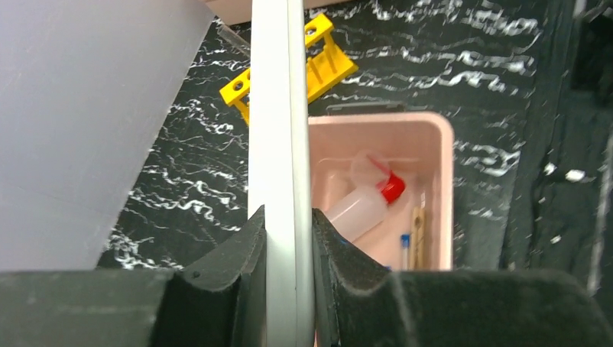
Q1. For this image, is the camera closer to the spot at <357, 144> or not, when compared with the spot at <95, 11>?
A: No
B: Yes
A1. B

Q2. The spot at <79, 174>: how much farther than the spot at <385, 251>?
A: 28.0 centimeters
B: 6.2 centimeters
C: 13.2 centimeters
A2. C

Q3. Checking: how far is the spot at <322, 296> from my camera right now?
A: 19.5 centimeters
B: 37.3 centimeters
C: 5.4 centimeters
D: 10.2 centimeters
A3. D

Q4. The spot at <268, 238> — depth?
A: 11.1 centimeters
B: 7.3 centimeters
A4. A

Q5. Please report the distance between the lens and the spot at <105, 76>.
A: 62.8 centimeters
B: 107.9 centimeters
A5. A

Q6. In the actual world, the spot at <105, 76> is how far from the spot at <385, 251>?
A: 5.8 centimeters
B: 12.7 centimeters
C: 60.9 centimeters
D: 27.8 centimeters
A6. C

